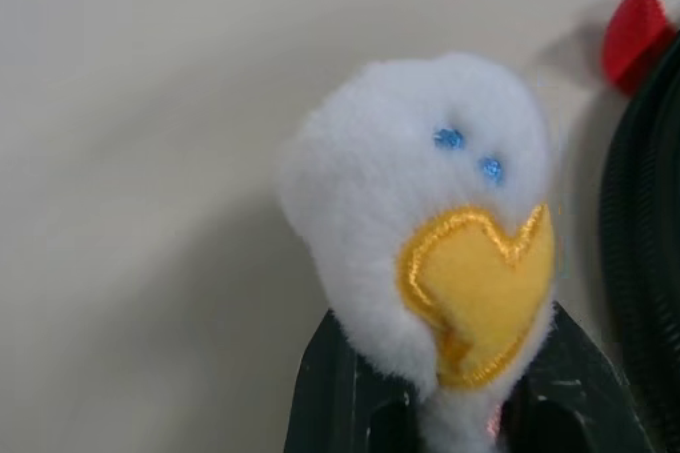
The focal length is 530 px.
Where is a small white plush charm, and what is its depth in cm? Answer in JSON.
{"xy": [412, 184], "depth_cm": 6.6}
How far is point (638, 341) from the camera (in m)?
0.10
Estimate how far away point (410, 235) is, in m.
0.06
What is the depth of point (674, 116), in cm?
11.1
